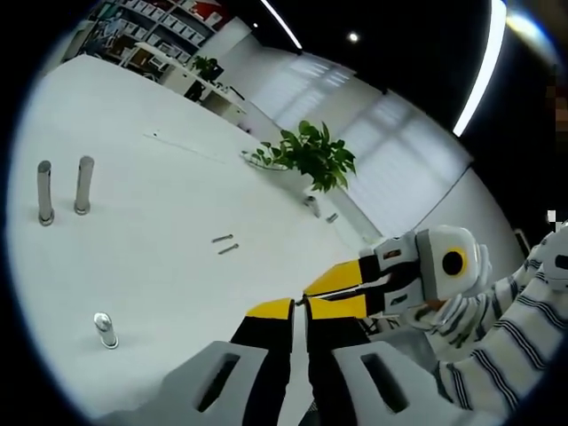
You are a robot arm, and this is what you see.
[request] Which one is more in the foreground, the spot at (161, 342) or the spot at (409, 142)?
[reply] spot at (161, 342)
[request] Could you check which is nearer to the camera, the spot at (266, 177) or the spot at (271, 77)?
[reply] spot at (266, 177)
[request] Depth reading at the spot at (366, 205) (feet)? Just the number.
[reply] 7.8
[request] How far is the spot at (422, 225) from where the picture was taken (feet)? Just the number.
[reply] 6.8
